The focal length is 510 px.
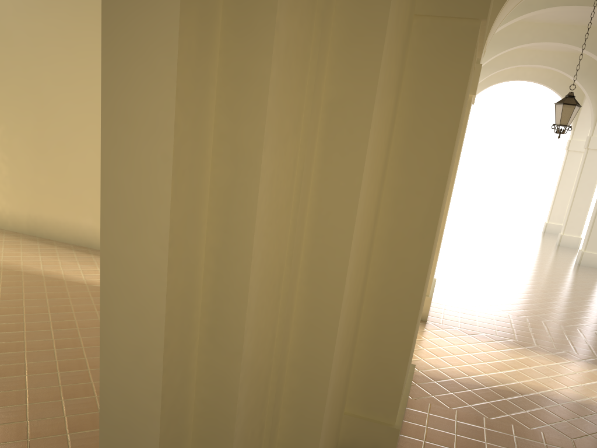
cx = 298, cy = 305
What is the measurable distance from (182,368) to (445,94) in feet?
8.72

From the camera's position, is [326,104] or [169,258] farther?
[326,104]

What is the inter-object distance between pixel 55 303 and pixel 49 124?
15.0 ft

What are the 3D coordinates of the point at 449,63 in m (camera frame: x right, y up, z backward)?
(1.06, 1.69, -3.58)

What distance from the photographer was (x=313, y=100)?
277cm

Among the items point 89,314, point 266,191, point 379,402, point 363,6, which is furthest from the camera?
point 89,314

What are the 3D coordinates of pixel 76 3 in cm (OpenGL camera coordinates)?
(-395, 536, -907)

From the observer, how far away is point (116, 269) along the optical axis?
2334mm

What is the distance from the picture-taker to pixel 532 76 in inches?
849

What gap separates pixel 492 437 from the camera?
5280 mm

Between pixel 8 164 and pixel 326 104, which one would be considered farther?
pixel 8 164

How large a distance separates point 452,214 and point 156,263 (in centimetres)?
2444

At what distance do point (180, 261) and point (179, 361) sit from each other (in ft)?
1.73

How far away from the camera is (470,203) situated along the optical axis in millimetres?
32769

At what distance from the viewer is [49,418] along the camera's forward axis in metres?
4.60

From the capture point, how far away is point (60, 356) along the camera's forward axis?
577 cm

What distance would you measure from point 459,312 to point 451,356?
2.31 m

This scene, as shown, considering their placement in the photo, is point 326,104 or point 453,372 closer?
point 326,104

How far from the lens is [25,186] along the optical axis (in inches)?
412

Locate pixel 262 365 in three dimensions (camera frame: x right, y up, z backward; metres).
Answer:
(-0.22, -0.36, -3.03)

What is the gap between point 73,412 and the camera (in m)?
4.74

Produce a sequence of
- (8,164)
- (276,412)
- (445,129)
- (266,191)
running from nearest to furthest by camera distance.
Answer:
(266,191) → (276,412) → (445,129) → (8,164)

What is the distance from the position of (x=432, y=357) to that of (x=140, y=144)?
19.0ft
